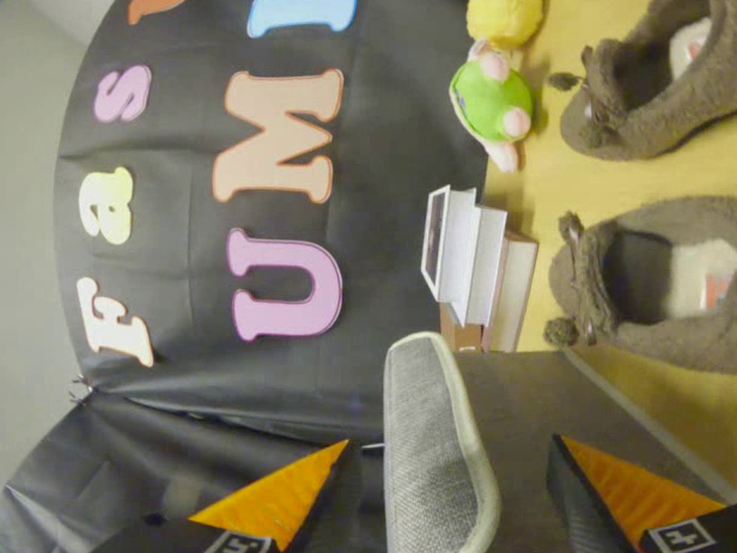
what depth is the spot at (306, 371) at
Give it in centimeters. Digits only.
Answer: 108.3
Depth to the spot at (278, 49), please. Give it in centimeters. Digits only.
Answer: 81.9
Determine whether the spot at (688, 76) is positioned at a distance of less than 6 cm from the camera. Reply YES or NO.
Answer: NO
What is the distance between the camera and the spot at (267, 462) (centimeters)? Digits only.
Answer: 97.7
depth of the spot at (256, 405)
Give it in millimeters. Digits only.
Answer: 1135
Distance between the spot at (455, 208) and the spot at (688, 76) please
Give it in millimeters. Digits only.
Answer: 391
